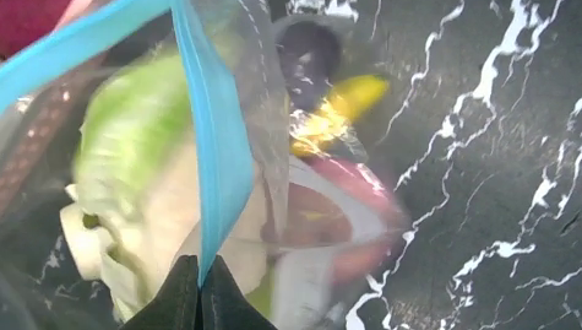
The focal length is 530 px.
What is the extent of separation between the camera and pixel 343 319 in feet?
1.167

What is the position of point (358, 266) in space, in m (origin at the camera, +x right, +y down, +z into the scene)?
(0.042, 0.066, 0.350)

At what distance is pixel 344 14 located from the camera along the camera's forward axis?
34.3cm

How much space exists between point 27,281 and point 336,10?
0.971 feet

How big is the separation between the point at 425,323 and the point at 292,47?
0.637 ft

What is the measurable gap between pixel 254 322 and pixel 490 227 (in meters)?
0.277

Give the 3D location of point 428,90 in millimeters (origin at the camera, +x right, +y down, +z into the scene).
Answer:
(81, -44, 340)

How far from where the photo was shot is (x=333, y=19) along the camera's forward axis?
343mm

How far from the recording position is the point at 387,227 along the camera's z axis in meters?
0.346

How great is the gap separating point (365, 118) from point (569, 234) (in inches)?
5.35

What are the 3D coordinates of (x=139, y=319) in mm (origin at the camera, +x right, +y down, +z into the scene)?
(-28, 28, 93)

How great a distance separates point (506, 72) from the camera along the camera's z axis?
335 mm

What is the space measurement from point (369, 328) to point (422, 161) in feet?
0.371

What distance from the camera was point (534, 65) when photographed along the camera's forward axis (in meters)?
0.333

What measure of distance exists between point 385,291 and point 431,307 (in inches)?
1.17

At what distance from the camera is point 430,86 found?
0.340 metres

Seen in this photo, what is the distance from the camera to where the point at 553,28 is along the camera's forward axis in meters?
0.331

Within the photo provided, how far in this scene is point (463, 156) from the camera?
13.42 inches
